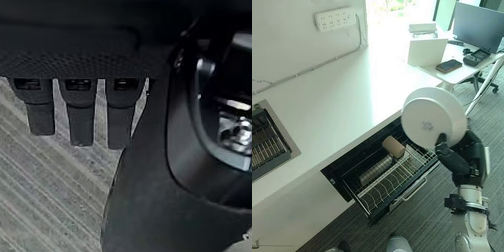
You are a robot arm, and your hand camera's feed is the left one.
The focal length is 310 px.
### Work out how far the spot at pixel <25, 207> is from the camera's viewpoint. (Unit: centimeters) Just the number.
55.1

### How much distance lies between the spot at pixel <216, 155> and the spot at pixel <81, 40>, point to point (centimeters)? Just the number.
3.4

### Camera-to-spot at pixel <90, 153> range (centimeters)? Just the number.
58.0

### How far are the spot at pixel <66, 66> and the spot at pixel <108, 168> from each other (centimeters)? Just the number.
50.4

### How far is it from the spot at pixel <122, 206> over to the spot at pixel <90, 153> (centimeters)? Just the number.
50.3

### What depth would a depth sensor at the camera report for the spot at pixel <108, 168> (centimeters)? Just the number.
57.5

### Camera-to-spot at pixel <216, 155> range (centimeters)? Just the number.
5.4

